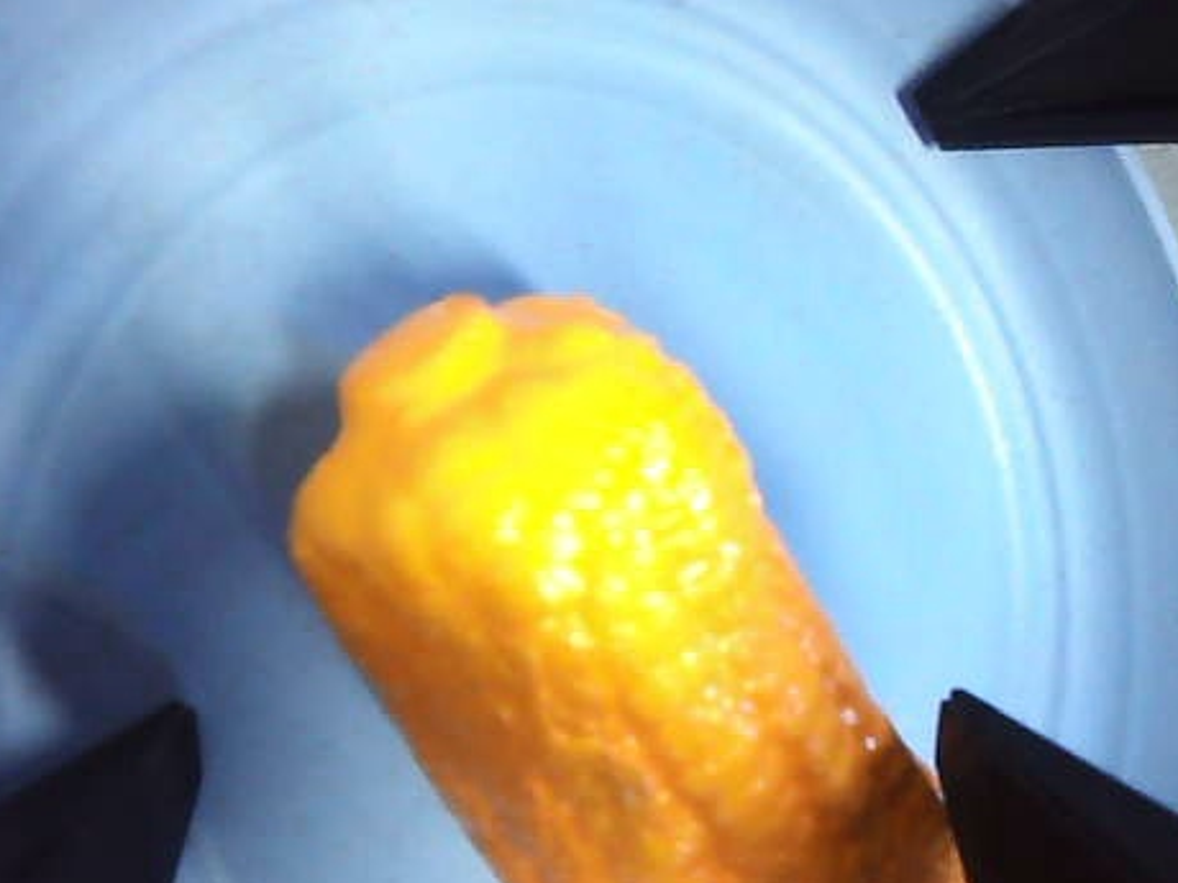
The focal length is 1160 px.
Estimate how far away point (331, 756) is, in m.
0.161
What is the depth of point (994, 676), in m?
0.200
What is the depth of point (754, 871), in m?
0.114
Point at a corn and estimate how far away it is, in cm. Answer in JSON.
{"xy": [605, 653], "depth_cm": 10.8}
